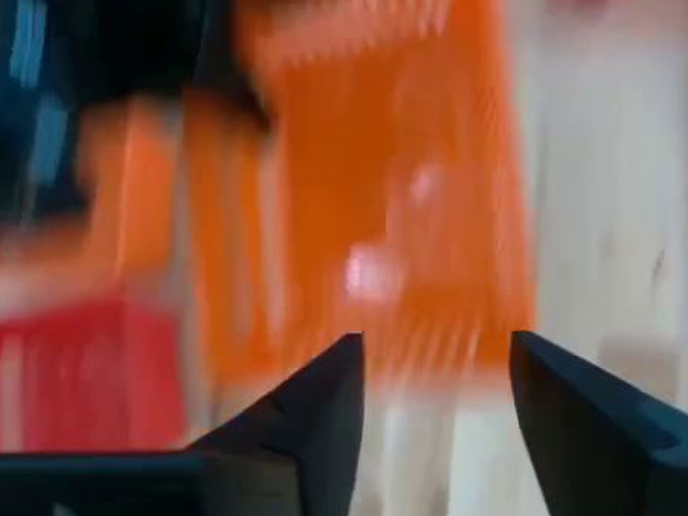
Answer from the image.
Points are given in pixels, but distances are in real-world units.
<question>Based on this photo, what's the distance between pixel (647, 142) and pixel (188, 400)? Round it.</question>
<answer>37 cm.</answer>
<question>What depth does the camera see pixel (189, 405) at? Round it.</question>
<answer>38 cm.</answer>
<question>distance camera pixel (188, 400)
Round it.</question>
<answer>38 cm.</answer>
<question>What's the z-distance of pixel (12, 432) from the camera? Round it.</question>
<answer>37 cm.</answer>
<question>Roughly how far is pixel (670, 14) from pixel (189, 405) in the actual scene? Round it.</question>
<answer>44 cm.</answer>
